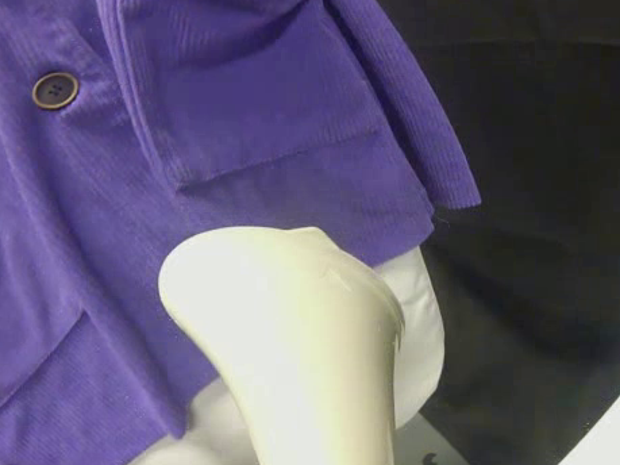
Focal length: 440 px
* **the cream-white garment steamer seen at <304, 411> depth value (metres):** 0.110
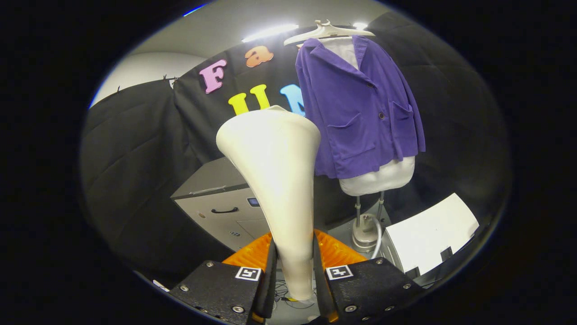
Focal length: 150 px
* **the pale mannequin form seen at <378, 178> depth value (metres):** 0.507
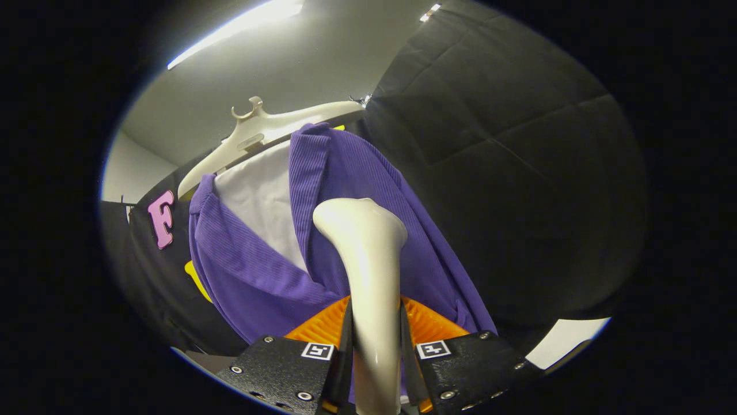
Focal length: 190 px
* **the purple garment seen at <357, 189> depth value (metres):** 0.225
